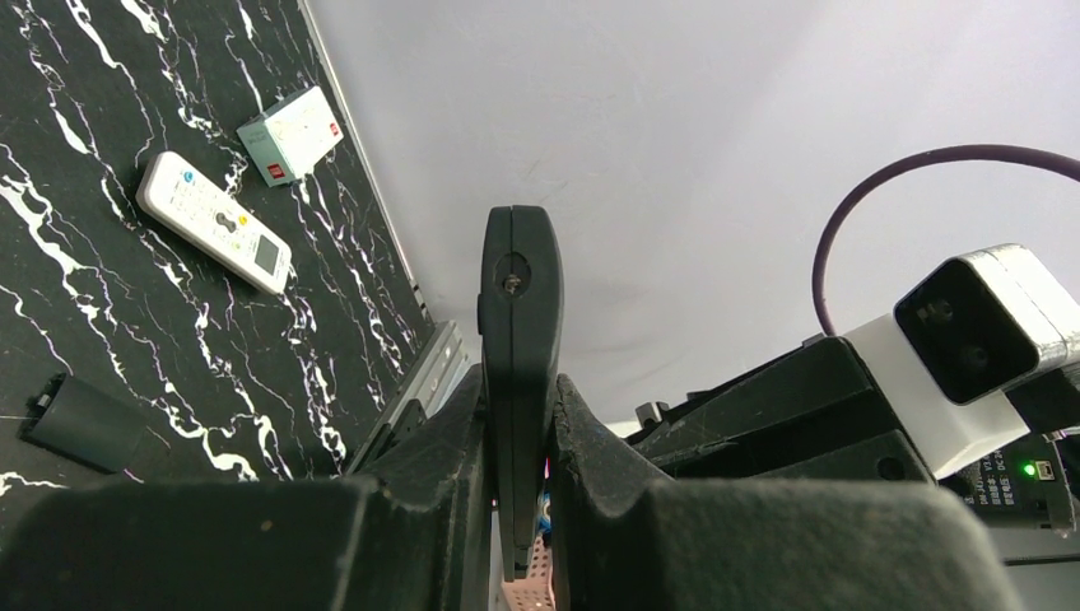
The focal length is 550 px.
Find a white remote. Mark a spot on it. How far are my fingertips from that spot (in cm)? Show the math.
Where the fingertips would meet: pixel (521, 376), depth ≈ 14.9 cm
White remote: pixel (181, 197), depth ≈ 37.4 cm
Ahead = object depth − fingertip depth = 37.4 − 14.9 = 22.5 cm
Right of the fingertips ≈ -23.7 cm
Down from the fingertips ≈ -9.5 cm
Straight-line distance = √(ahead² + right² + down²) = √(22.5² + (-23.7)² + (-9.5)²) = 34.0 cm
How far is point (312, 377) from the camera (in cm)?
51.3
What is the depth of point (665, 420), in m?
0.242
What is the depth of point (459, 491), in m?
0.069
